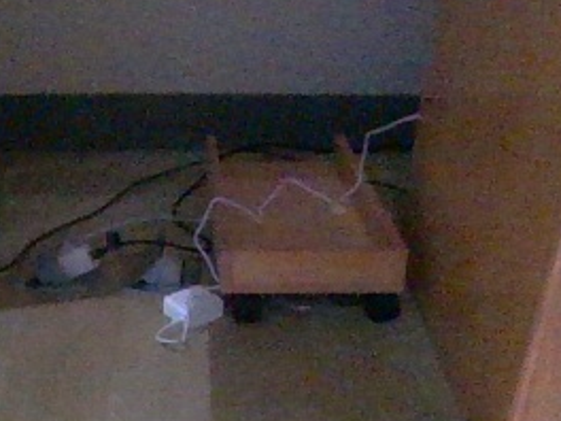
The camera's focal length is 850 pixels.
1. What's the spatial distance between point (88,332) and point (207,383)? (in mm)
My estimate is 195 mm.
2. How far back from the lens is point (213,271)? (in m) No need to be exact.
It's 1.24 m away.
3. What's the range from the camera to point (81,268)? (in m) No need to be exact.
About 1.25 m from the camera.
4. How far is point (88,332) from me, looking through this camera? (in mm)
1107 mm from the camera.
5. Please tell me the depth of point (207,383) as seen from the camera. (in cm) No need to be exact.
About 102 cm.
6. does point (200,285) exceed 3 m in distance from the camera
No
